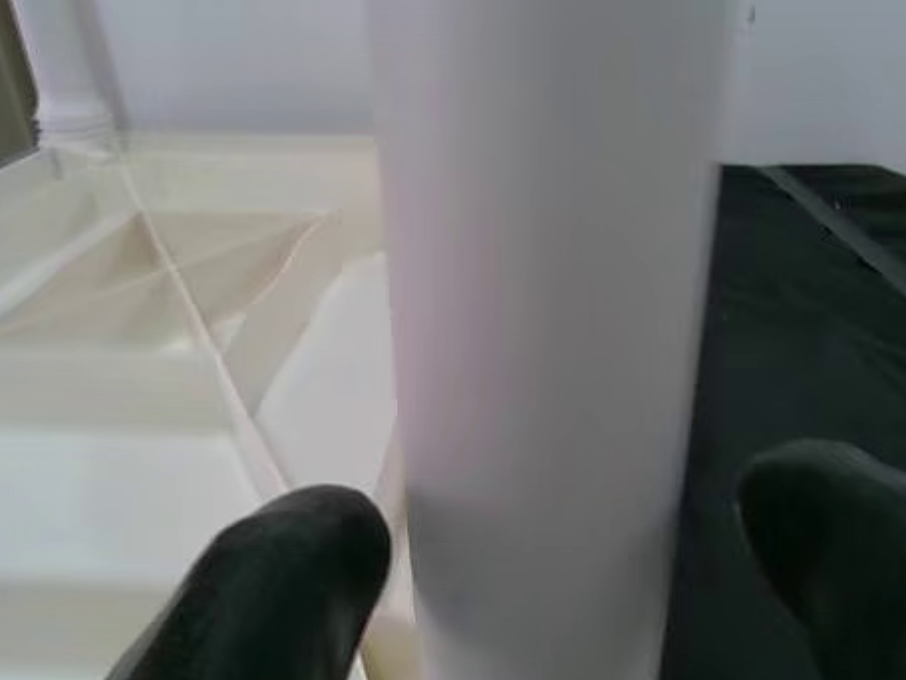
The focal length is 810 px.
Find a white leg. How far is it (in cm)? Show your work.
Location: (74, 118)
Opposite edges: (27, 58), (86, 45)
Size in pixels = √((86 - 27)² + (58 - 45)²) = 60 px
Physical size ≈ 4.0 cm
Distance = focal length · physical size / size in pixels = 810 · 4.0 / 60 = 54.0 cm
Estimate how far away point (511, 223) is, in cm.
7.8
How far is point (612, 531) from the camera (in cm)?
9.5
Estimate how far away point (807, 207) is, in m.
0.54
